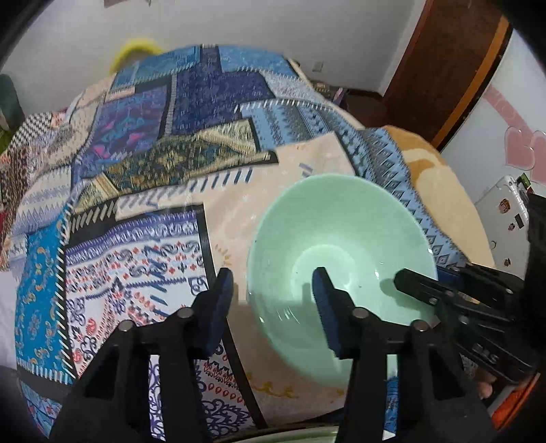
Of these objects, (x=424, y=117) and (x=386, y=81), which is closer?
(x=424, y=117)

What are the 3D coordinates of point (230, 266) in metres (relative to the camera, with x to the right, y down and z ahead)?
(-0.032, 0.034, 0.150)

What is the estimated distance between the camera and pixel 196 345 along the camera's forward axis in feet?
0.206

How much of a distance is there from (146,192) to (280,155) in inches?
5.10

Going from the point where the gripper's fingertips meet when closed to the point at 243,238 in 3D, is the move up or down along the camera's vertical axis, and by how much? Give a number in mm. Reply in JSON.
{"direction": "up", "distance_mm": 21}

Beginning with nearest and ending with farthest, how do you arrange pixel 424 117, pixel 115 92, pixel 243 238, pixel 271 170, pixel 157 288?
pixel 157 288, pixel 243 238, pixel 271 170, pixel 115 92, pixel 424 117

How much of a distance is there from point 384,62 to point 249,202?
6.938 ft

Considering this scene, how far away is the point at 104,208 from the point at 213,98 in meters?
0.274

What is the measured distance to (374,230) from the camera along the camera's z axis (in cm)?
15.2

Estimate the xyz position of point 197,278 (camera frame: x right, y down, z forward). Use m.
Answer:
(-0.055, 0.042, 0.141)

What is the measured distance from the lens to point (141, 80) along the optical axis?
0.350m

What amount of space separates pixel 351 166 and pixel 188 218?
0.578ft

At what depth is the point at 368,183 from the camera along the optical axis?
0.142m

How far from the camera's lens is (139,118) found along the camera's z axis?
1.043ft

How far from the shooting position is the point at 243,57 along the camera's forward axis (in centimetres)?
39.8

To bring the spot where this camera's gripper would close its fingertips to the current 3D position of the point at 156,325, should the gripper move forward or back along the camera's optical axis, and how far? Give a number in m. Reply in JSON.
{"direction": "back", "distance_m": 0.061}

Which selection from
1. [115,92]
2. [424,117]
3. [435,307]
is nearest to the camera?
[435,307]

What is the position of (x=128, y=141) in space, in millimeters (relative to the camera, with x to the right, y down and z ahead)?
(-252, -137, 281)

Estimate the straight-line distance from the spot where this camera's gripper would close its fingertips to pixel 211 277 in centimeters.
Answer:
4.7

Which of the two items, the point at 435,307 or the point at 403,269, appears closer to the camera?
the point at 435,307

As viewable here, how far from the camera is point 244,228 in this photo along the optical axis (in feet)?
0.539

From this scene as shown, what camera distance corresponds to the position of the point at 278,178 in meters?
0.184

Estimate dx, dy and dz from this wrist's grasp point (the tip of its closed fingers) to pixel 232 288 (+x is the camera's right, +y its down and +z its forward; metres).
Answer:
(-0.022, 0.002, -0.022)

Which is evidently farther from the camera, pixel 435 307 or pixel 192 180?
pixel 192 180

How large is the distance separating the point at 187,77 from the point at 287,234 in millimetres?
447

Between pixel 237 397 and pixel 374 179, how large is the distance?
0.249 metres

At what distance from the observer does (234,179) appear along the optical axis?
0.174 meters
